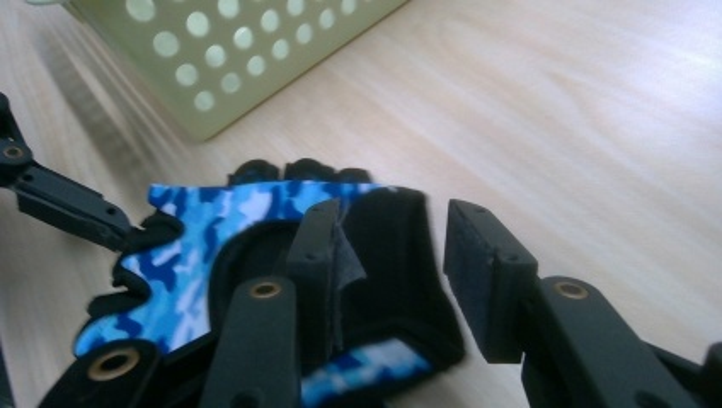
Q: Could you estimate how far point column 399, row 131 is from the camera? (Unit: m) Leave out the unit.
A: 0.174
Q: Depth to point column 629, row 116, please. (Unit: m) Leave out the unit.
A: 0.160
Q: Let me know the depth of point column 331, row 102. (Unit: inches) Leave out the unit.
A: 7.5
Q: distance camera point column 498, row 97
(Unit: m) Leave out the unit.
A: 0.176
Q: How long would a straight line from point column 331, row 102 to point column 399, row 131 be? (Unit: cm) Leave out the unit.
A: 4.1
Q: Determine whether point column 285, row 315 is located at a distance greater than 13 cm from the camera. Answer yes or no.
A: No.
